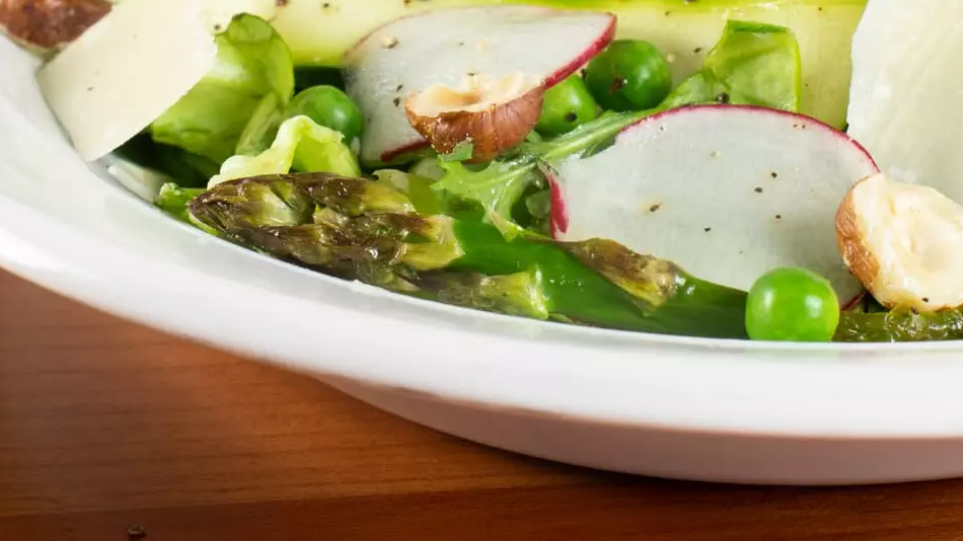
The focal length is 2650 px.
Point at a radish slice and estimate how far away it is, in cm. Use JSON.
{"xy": [716, 192], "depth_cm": 30.2}
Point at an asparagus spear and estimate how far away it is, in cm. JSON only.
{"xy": [464, 256], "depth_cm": 29.3}
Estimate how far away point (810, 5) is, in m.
0.325
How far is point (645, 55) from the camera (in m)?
0.324
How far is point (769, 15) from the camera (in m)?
0.325
